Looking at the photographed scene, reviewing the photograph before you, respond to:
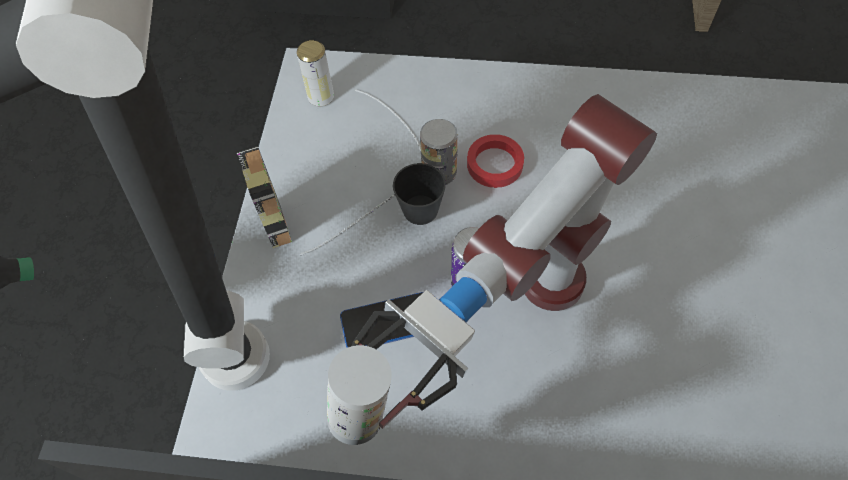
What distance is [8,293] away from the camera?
204.7cm

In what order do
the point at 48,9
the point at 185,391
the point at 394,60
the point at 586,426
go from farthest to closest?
the point at 185,391, the point at 394,60, the point at 586,426, the point at 48,9

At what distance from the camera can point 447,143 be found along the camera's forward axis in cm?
121.2

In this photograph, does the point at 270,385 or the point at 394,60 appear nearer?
the point at 270,385

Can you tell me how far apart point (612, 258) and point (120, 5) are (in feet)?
3.054

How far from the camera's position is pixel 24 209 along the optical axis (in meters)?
2.190

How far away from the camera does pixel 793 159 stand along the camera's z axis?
52.13 inches

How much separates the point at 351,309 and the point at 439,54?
1.501 metres

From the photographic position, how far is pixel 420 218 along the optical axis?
4.085 feet

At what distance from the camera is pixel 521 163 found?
4.286 feet

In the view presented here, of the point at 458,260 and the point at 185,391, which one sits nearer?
the point at 458,260

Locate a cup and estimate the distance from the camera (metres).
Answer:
(419, 192), 1.295 metres

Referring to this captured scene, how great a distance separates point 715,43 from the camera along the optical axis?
8.064ft

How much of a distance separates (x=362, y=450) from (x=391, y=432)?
0.051 metres

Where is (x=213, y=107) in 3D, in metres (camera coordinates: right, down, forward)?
(-0.708, -0.446, 2.374)

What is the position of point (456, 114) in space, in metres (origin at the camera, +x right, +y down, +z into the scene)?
(0.064, -0.249, 1.399)

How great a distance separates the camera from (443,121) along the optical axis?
123.6 cm

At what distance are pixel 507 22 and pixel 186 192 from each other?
6.655ft
